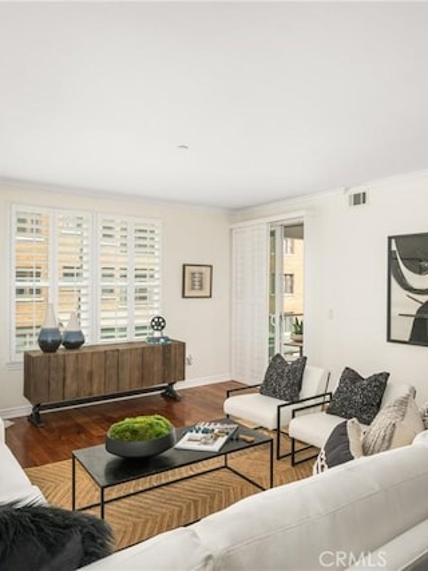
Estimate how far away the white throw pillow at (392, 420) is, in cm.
183.3
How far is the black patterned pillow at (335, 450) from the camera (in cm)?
177.6
